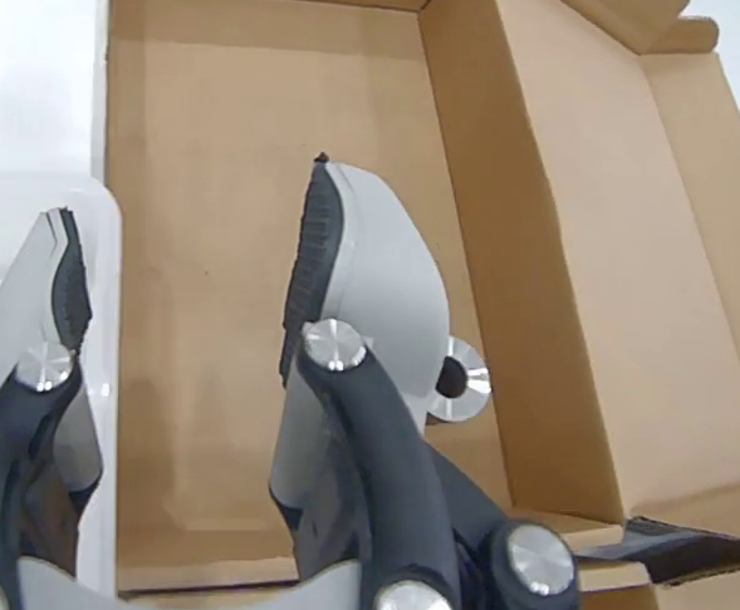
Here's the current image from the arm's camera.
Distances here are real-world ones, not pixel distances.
Straight-line distance, the point at 155,185 to the point at 426,102: 180 millimeters.
Along the camera's viewing axis, the point at 704,38 is 481 millimeters out.
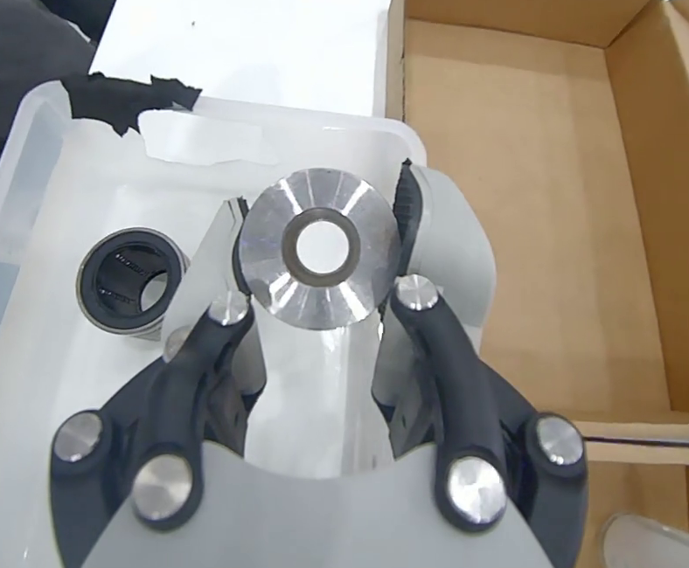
Straight-line distance, the cardboard box near 535,212 to the black ribbed bearing sleeve near 131,280: 275 millimeters.
Along the camera's viewing axis, the point at 616,135 is 325 millimeters out.
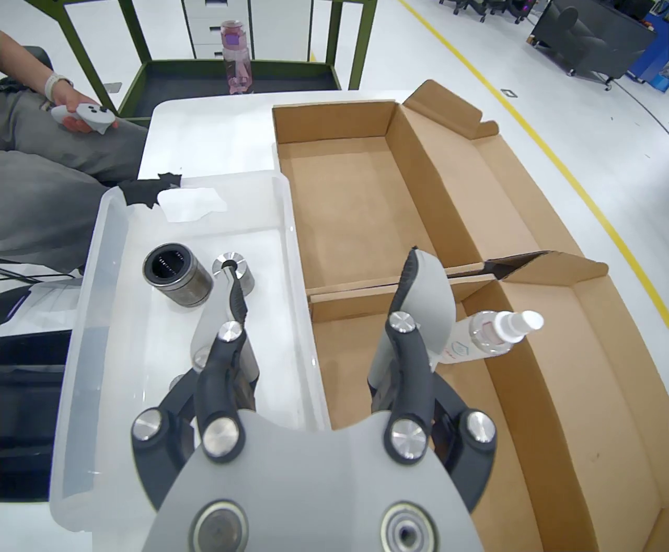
Straight-line distance, the point at 587,369 to the point at 249,305: 413 millimeters.
Along the camera's viewing axis, the point at 587,369 is 265 millimeters out.
